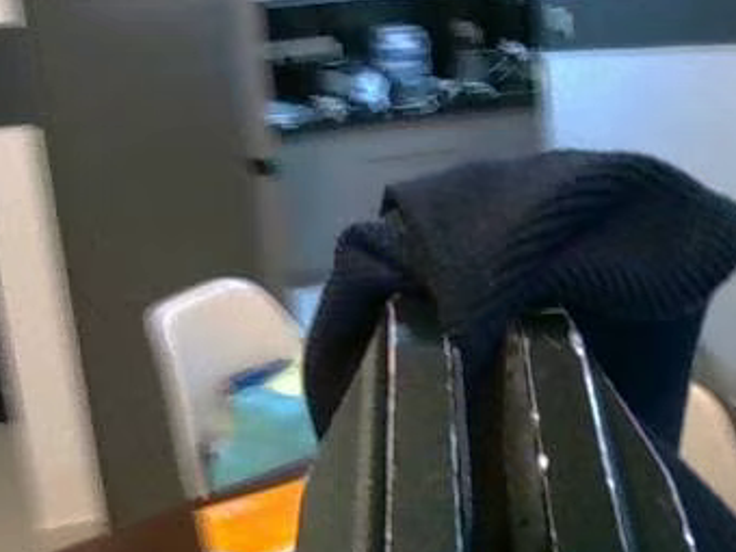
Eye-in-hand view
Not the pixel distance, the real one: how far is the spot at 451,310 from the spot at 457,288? 0.3 cm
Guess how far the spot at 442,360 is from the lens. 8.9 cm
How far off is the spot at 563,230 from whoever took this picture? 10.7 cm
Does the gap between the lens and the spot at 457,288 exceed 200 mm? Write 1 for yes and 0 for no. 0
